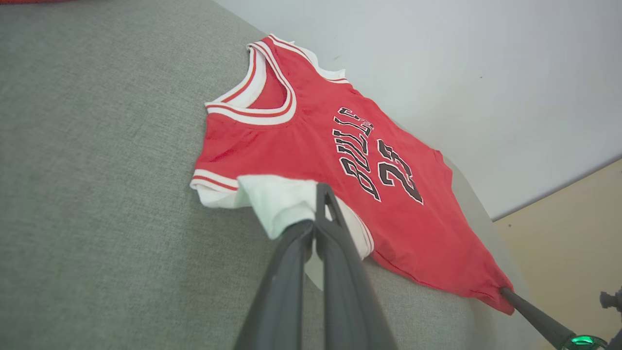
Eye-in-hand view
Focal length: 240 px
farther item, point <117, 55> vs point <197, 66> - point <197, 66>
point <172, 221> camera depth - 0.153 m
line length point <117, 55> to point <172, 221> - 0.151 m
